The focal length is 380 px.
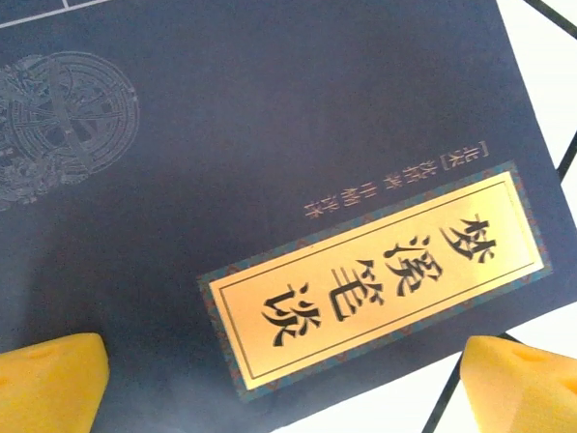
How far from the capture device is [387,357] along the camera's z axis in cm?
11.4

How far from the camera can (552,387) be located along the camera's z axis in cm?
6.8

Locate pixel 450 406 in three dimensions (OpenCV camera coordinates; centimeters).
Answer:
(4.9, 5.8, 11.7)

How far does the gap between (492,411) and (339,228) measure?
5.6cm

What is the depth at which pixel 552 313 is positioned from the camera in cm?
12.4

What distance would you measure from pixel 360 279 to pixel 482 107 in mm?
66

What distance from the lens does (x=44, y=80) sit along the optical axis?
10.0cm

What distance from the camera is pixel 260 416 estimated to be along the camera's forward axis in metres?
0.105

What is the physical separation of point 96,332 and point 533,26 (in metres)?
0.161

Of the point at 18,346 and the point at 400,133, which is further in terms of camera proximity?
the point at 400,133

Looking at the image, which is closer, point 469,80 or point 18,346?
point 18,346

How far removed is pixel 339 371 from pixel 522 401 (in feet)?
0.161

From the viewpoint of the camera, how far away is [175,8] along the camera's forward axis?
105 millimetres

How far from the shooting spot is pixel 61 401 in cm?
7.6

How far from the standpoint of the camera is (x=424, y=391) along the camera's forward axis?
0.116 metres

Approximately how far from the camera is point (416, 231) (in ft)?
0.370

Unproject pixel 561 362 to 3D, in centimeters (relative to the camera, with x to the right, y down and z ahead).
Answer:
(5.4, 2.9, 7.6)

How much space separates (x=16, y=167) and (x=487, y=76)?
5.48 inches

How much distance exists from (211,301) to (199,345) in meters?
0.012

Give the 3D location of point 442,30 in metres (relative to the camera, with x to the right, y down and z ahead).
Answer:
(0.048, -0.058, 0.118)

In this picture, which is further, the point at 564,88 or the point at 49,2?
the point at 564,88
